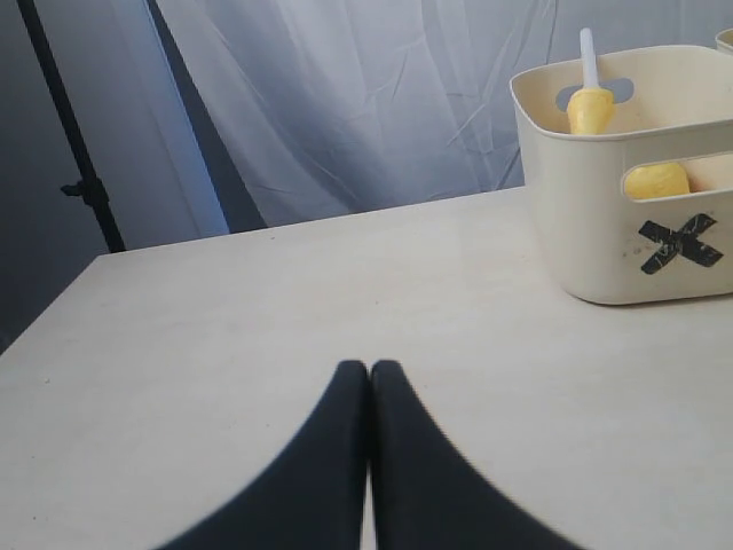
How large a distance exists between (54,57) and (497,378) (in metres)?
0.750

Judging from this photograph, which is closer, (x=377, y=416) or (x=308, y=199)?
(x=377, y=416)

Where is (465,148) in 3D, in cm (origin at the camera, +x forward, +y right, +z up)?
(82.9, 14.7, 14.8)

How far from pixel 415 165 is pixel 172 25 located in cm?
42.2

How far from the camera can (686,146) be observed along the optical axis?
368mm

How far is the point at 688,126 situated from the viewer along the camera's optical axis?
1.181 feet

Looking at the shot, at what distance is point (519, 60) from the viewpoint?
29.57 inches

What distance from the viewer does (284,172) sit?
3.171ft

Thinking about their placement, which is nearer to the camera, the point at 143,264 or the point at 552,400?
the point at 552,400

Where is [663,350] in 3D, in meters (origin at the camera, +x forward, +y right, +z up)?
(0.396, 0.208, -0.070)

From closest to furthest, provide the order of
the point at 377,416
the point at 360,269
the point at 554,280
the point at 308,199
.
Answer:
1. the point at 377,416
2. the point at 554,280
3. the point at 360,269
4. the point at 308,199

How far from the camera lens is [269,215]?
1.030 meters

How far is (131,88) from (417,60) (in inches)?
19.50

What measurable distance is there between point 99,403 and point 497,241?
0.395 m

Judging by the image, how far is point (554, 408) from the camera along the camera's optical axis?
369mm

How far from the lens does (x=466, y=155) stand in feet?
2.737

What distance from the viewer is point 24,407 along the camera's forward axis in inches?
19.11

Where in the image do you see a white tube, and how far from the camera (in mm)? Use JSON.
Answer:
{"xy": [589, 62], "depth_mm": 572}

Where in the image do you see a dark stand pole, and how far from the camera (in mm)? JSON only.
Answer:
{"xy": [75, 149], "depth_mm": 800}
